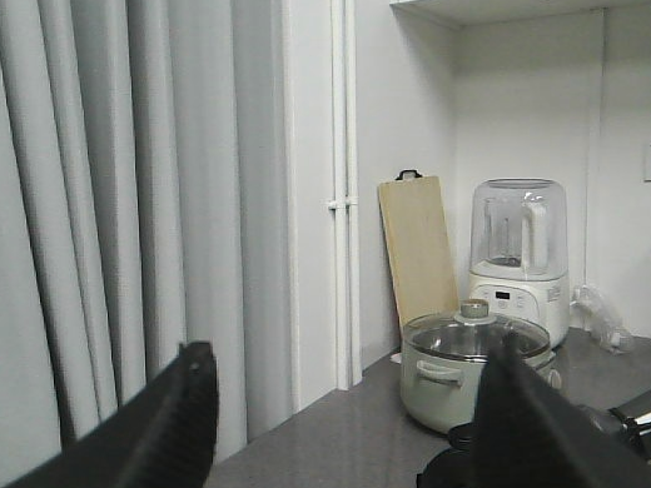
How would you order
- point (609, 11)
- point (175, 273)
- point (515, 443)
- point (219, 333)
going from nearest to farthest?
point (515, 443) < point (175, 273) < point (219, 333) < point (609, 11)

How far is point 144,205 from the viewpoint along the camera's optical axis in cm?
80.8

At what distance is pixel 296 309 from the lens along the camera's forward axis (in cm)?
106.9

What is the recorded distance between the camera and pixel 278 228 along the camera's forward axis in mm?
1007

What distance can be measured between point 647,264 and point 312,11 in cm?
94.3

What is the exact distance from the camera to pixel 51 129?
67.3cm

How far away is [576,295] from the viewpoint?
4.789 feet

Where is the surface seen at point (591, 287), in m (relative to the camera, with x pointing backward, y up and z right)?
(-1.468, -0.103, 0.637)

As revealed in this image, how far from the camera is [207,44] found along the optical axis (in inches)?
34.21

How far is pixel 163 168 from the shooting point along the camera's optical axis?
2.639ft

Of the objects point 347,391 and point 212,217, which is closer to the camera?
point 212,217

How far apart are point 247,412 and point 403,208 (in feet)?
1.876

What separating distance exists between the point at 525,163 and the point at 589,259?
279 mm

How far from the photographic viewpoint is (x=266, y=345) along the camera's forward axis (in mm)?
1016

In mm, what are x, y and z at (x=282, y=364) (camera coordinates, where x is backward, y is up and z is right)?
(-1036, -199, -71)

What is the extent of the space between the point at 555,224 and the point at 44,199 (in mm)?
1030

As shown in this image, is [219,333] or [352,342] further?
[352,342]

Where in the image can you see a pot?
(475, 369)
